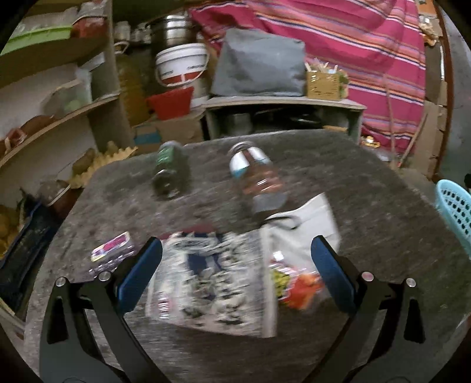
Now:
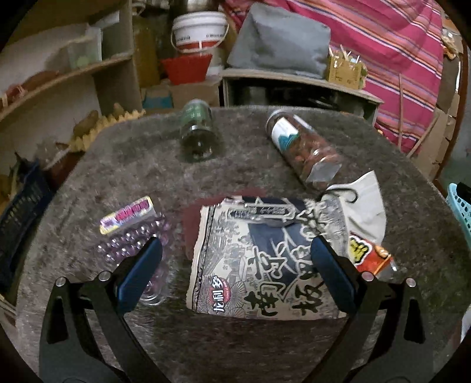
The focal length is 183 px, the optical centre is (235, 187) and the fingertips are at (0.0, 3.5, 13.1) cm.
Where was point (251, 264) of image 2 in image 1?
[185, 285]
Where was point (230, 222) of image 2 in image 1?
[172, 253]
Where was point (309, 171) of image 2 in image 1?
[253, 203]
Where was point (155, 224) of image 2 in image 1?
[129, 253]
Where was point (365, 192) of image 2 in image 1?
[312, 215]
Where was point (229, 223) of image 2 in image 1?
[172, 253]
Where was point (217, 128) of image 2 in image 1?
[188, 166]
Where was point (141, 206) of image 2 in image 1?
[122, 240]
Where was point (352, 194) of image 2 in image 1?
[292, 221]
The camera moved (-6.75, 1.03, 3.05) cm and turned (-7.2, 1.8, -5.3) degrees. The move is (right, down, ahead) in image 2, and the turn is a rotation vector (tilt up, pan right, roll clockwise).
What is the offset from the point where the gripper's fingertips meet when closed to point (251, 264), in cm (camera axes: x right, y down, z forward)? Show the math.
In image 1: (185, 285)
Lens distortion: too large to triangulate
Depth ≈ 12.0 cm
Right of the camera ≈ 1.1 cm
Down from the camera ≈ 5.4 cm
From the fingertips = (right, down, depth) - fingertips = (1.1, 5.4, 12.0) - (0.0, 3.5, 13.1) = (1.1, 1.9, -1.1) cm
Would closing now pinch that exact spot? maybe
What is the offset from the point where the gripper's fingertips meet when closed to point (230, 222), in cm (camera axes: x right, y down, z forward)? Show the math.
In image 1: (172, 253)
Lens distortion: too large to triangulate
Depth ≈ 13.9 cm
Right of the camera = (x - centre x) * depth / focal length = (230 - 235) * 13.9 / 183 = -0.4 cm
Down from the camera = (y - centre y) * depth / focal length = (222 - 187) * 13.9 / 183 = 2.7 cm
From the fingertips = (right, down, depth) - fingertips = (-0.4, 2.7, 13.9) - (0.0, 3.5, 13.1) = (-0.4, -0.8, 0.8) cm
Would closing now pinch that exact spot? maybe
